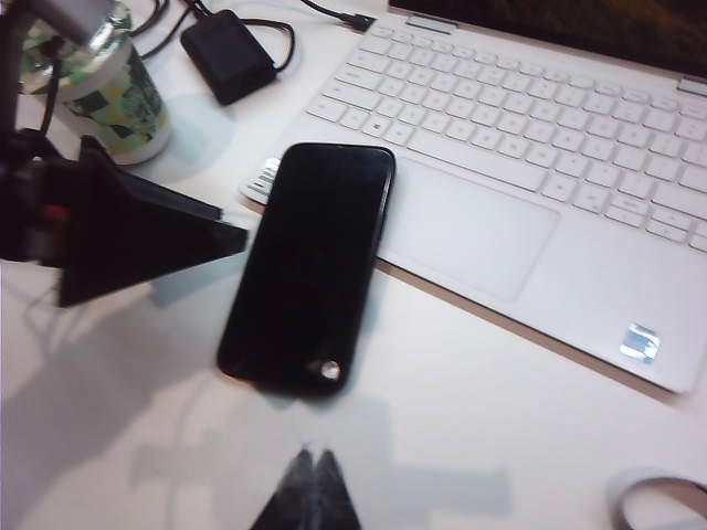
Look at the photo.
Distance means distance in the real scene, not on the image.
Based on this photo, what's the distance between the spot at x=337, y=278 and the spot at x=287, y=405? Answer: 8 centimeters
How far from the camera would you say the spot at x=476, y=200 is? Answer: 32 centimeters
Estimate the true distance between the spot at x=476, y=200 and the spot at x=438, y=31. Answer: 17 centimeters
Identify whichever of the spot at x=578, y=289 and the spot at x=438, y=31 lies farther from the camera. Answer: the spot at x=438, y=31
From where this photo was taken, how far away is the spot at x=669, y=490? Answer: 23 centimeters
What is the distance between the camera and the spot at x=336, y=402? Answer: 28 centimeters
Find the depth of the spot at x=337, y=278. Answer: 30 centimeters
